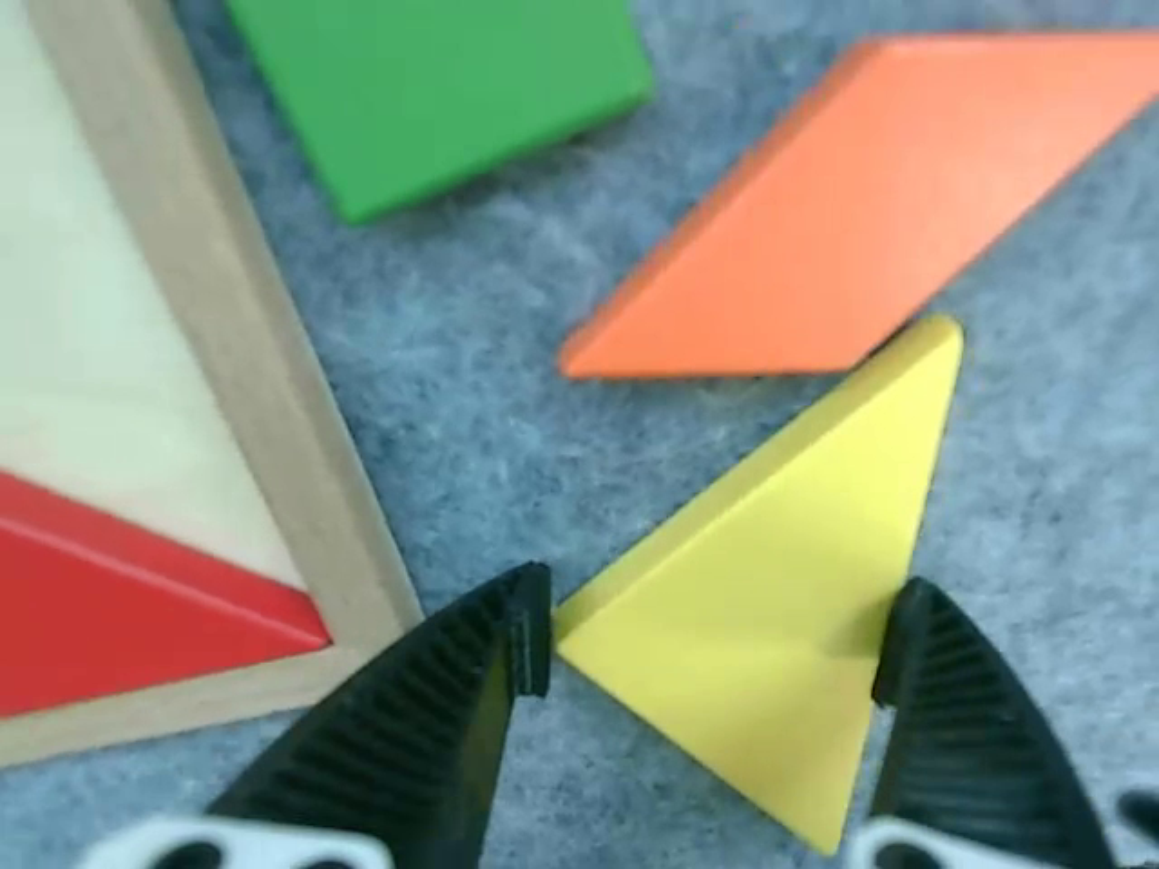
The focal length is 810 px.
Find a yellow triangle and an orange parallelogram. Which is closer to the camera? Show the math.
Yellow triangle: pixel (734, 629), depth ~ 11.5 cm
Orange parallelogram: pixel (928, 143), depth ~ 8.3 cm
Compare the depths: 8.3 < 11.5
Answer: orange parallelogram
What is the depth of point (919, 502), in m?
0.108
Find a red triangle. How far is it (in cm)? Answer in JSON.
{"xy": [114, 607], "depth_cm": 10.4}
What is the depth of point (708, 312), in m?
0.090
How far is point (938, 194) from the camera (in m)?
0.086
